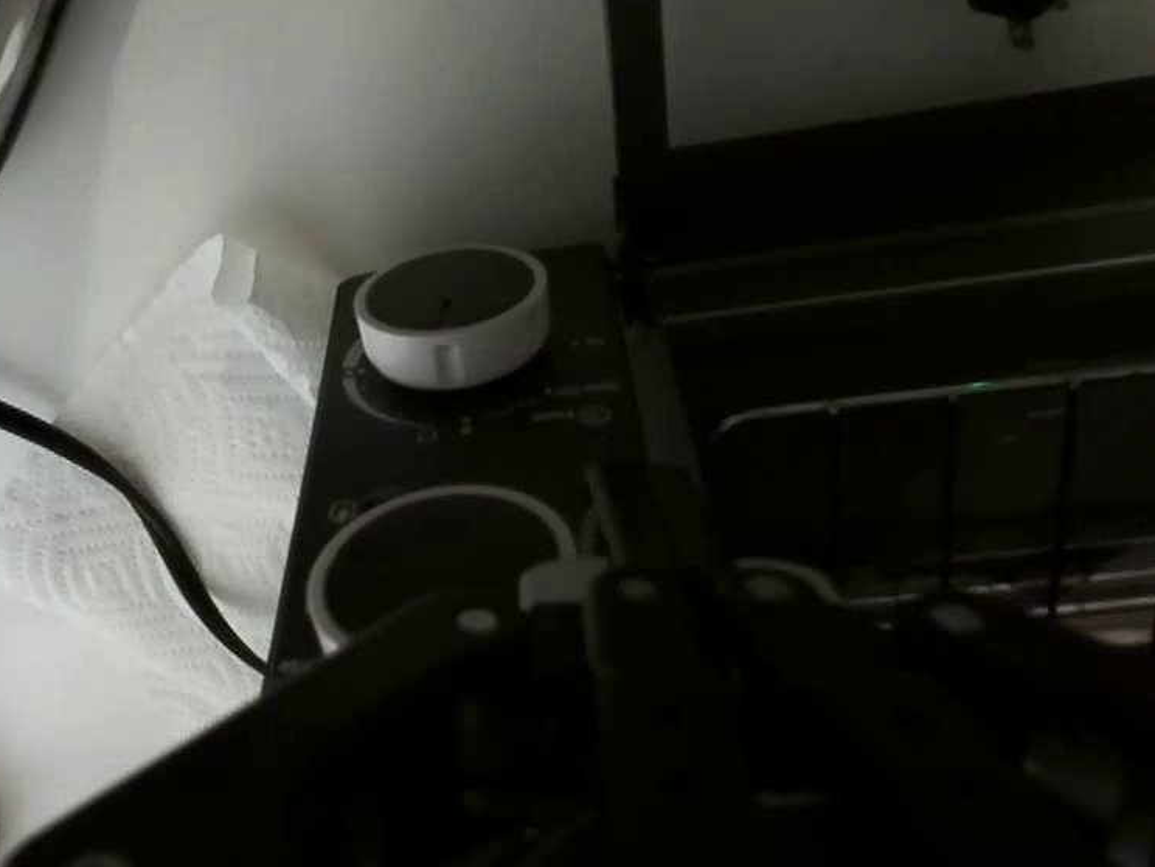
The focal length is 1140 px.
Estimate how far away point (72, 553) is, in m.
0.368
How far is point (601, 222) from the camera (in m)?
0.306
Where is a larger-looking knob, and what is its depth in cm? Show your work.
Location: (450, 311)
Edge pixels: (360, 336), (548, 302)
Size in pixels = √((548 - 360)² + (336 - 302)²) = 191 px
Physical size ≈ 4.0 cm
Depth = focal length · physical size / size in pixels = 1140 · 4.0 / 191 = 23.9 cm
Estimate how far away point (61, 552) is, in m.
0.368
